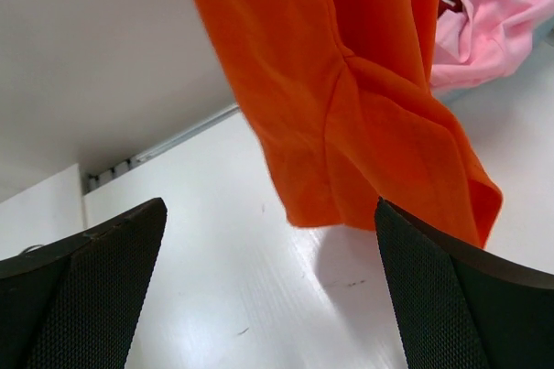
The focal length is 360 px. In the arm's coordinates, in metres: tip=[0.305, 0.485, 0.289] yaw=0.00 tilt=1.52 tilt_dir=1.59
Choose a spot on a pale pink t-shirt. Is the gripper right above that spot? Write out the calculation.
Pale pink t-shirt: pixel (489, 23)
Where the gripper would land: (345, 337)
Gap right in the picture ~ 0.183 m
Gap up in the picture ~ 0.247 m
Picture right, in the arm's axes = (cos(yaw), sin(yaw)) = (cos(0.00), sin(0.00)) = (1.000, 0.000)
Picture up, in the arm's axes = (-sin(yaw), cos(yaw)) = (0.000, 1.000)
Move = gap right * picture right + gap up * picture up = 0.183 * (1.000, 0.000) + 0.247 * (0.000, 1.000) = (0.183, 0.247) m
Target = tip + move = (0.305, 0.485) + (0.183, 0.247) = (0.488, 0.732) m
Distance to move = sqrt(0.183**2 + 0.247**2) = 0.307 m
Lined up (within 0.02 m)? 0.307 >= 0.02, so no
